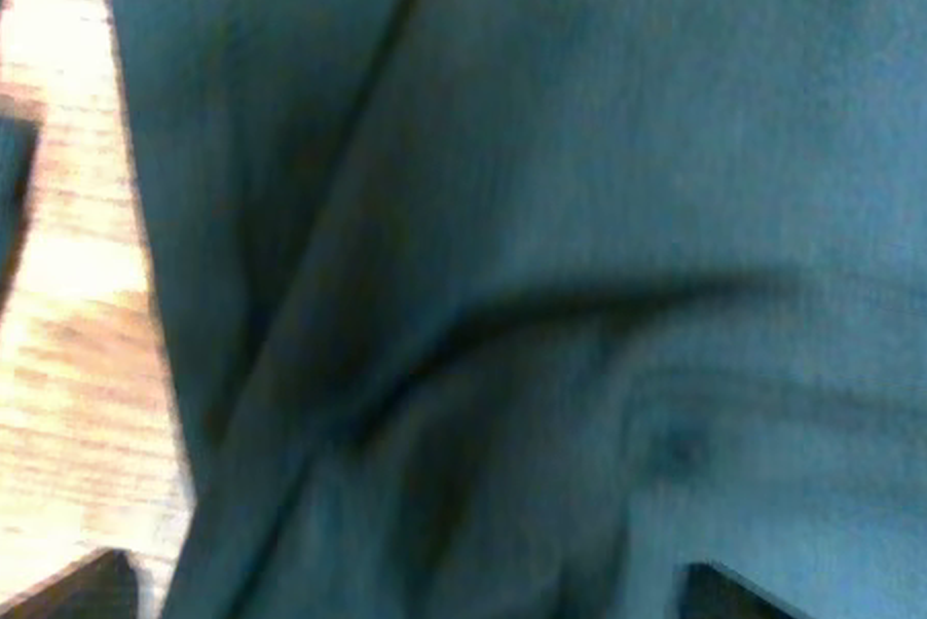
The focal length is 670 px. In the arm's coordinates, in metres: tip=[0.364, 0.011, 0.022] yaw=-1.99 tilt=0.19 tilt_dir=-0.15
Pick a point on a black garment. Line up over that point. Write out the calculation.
Black garment: at (607, 239)
Going straight down, the gripper lands at: (417, 477)
Error right in the image ≈ 0.033 m
Error up in the image ≈ 0.046 m
Image right, in the arm's axes = (cos(yaw), sin(yaw)) = (cos(-1.99), sin(-1.99)) = (-0.407, -0.913)
Image up, in the arm's axes = (-sin(yaw), cos(yaw)) = (0.913, -0.407)
Move = error right × image right + error up × image up = 0.033 × (-0.407, -0.913) + 0.046 × (0.913, -0.407) = (0.029, -0.049) m
Target = tip + move = (0.364, 0.011) + (0.029, -0.049) = (0.393, -0.038) m
Length of the move = √(0.029² + (-0.049)²) = 0.057 m
Already lined up (within 0.02 m)? 0.057 ≥ 0.02, so no
